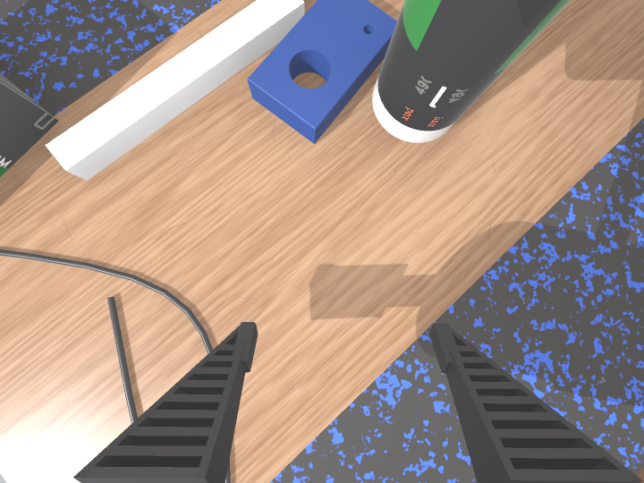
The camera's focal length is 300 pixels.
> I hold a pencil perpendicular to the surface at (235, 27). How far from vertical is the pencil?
0 deg
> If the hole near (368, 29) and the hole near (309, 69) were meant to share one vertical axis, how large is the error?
0.044 m
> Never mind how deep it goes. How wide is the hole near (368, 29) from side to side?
0.006 m
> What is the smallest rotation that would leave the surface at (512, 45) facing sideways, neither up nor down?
0 deg
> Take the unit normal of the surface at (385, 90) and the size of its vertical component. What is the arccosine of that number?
90 deg
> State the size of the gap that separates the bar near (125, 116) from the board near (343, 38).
0.007 m
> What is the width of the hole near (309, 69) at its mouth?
0.024 m
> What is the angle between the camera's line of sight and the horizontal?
82 deg
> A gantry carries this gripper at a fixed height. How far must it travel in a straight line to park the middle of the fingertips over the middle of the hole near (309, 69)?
0.142 m
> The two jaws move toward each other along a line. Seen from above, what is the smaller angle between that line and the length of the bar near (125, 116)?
41 deg
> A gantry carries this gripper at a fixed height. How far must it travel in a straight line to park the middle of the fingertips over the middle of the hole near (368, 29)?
0.169 m
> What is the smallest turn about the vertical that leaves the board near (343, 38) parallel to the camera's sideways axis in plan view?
53 deg
